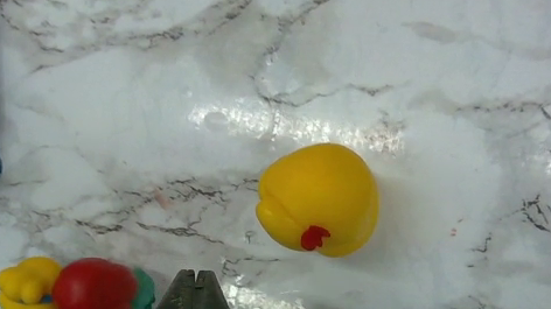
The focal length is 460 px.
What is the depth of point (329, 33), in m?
0.19
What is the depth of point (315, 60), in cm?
19.3
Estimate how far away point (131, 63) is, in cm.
23.4
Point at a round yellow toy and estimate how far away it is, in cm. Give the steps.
Pixel: (319, 205)
Edge pixels: (259, 186), (377, 208)
Span in pixels = sqrt((377 - 259)**2 + (208 - 186)**2) = 120 px
Physical span ~ 4.0 cm
Depth = focal length * physical span / span in pixels = 460 * 4.0 / 120 = 15.3 cm
